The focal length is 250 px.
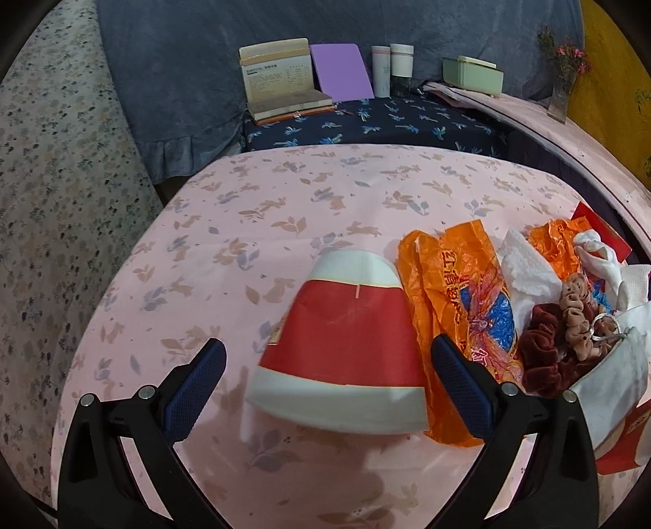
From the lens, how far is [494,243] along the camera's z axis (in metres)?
0.191

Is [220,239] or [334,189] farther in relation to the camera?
[334,189]

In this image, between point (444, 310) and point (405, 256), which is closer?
point (444, 310)

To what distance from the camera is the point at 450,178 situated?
26.0cm

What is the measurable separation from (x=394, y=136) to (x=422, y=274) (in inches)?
16.41

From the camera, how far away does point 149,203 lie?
1.653 ft

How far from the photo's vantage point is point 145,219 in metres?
0.494

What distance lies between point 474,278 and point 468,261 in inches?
0.50

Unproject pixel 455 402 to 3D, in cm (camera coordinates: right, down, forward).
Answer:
(5.1, 5.5, 7.9)

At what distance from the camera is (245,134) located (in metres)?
0.541

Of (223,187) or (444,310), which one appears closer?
(444,310)

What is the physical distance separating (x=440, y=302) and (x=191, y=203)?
0.306m

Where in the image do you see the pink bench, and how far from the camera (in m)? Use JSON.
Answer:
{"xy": [244, 227], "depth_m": 0.235}

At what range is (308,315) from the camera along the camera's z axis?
116 millimetres

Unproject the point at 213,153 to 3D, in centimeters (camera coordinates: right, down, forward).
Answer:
(-34.5, -33.9, 65.8)

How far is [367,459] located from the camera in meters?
0.101

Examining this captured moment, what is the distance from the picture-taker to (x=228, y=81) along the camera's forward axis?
21.00 inches

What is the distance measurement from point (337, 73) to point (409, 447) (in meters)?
0.849
